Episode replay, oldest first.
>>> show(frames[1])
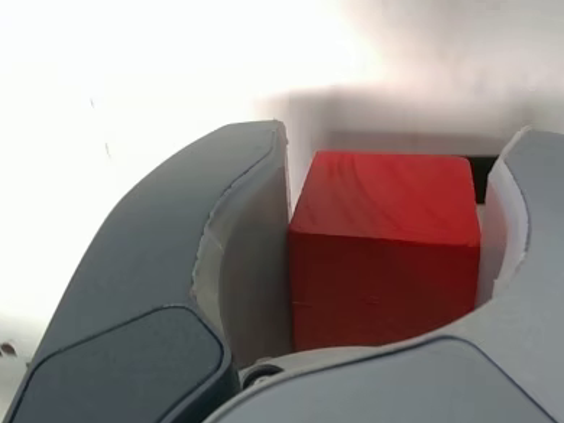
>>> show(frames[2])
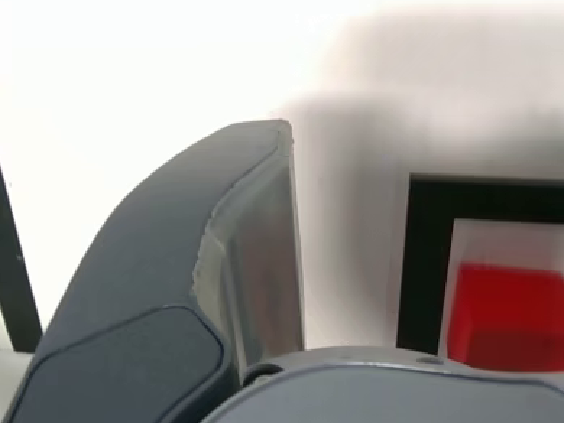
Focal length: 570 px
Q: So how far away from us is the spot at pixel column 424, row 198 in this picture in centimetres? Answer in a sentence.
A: The depth at the spot at pixel column 424, row 198 is 21.5 cm.
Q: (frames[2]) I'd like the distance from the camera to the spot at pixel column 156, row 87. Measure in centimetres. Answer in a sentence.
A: From the lens, the spot at pixel column 156, row 87 is about 21.2 cm away.
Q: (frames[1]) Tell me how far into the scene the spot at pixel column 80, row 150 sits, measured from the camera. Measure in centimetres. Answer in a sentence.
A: The estimated depth of the spot at pixel column 80, row 150 from the camera is 20.4 cm.
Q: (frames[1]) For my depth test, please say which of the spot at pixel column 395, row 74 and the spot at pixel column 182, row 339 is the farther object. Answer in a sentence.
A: Comparing the spot at pixel column 395, row 74 with the spot at pixel column 182, row 339, the object at greater depth is the spot at pixel column 395, row 74.
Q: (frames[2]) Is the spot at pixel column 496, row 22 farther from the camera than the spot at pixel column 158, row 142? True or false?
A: false
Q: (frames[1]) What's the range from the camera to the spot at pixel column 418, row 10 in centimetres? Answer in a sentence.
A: The distance between the lens and the spot at pixel column 418, row 10 is 15.5 cm.
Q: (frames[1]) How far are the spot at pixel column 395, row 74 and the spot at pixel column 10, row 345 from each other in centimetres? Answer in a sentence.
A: As the crow flies, the spot at pixel column 395, row 74 to the spot at pixel column 10, row 345 is 22.4 cm.
